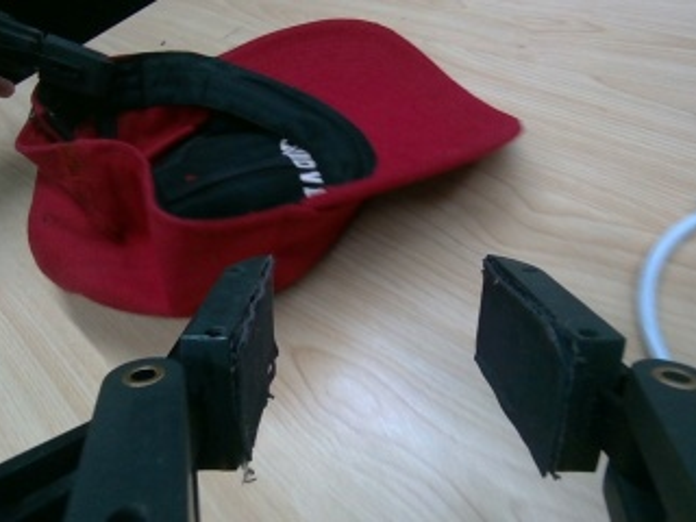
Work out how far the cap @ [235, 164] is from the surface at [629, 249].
19.3 cm
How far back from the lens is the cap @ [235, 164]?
25.5 cm
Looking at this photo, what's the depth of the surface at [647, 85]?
25.9 cm
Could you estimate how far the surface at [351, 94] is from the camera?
29.0 cm
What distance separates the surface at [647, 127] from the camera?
24.0 cm
